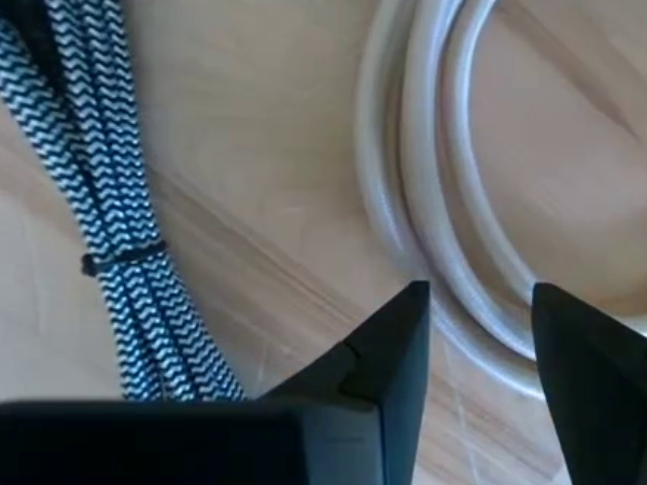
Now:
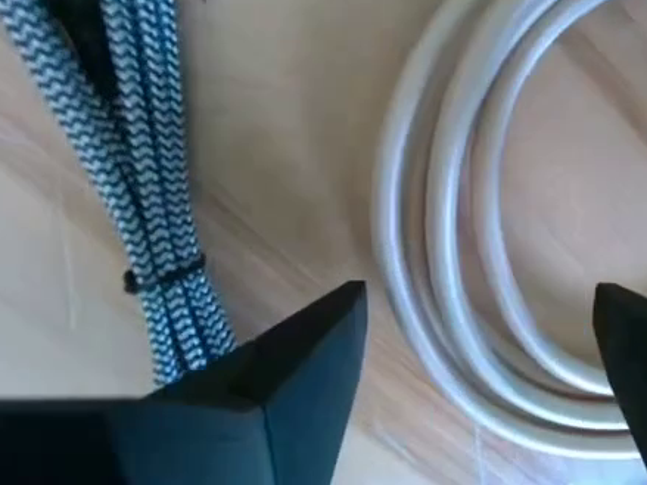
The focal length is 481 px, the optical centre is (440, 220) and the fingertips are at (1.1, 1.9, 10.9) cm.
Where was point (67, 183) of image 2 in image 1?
[26, 178]
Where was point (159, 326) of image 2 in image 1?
[119, 305]
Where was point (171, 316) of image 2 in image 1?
[130, 295]
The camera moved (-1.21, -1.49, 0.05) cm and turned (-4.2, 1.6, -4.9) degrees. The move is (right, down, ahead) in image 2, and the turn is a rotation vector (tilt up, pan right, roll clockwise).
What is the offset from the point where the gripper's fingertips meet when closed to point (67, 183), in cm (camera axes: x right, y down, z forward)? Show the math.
Match in image 1: (26, 178)
Lens distortion: small
Without the rotation = (26, 178) rotated by (4.2, -1.6, 4.9) degrees = (4, 103)
Disparity in y = 103 - 183 = -80 px
Pixels from centre = 103 - 220 = -117 px
Depth = (focal length * move down - pixels from centre * move ahead) / disparity = (481 * (-1.49) - (-117) * 0.05) / (-80) = (-716.69 - (-5.85)) / (-80) = -710.84 / (-80) = 8.9 cm
Right of the camera = (x - centre x) * depth / focal length = (67 - 440) * 8.9 / 481 = -6.9 cm
Down from the camera = (y - centre y) * depth / focal length = (183 - 220) * 8.9 / 481 = -0.7 cm
From the fingertips = (right, down, depth) - fingertips = (-6.9, -0.7, 8.9) - (1.1, 1.9, 10.9) = (-8.0, -2.6, -2.0) cm
Would the fingertips close on that exact spot? no
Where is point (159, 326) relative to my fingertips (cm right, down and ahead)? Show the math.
Match in image 1: (119, 305)
Lens distortion: small
Without the rotation = (119, 305) rotated by (4.2, -1.6, 4.9) degrees = (97, 242)
Disparity in y = 242 - 326 = -84 px
Pixels from centre = 242 - 220 = 22 px
Depth = (focal length * move down - pixels from centre * move ahead) / disparity = (481 * (-1.49) - 22 * 0.05) / (-84) = (-716.69 - 1.1) / (-84) = -717.79 / (-84) = 8.5 cm
Right of the camera = (x - centre x) * depth / focal length = (159 - 440) * 8.5 / 481 = -5.0 cm
Down from the camera = (y - centre y) * depth / focal length = (326 - 220) * 8.5 / 481 = 1.9 cm
From the fingertips = (right, down, depth) - fingertips = (-5.0, 1.9, 8.5) - (1.1, 1.9, 10.9) = (-6.1, 0.0, -2.4) cm
Would the fingertips close on that exact spot? no
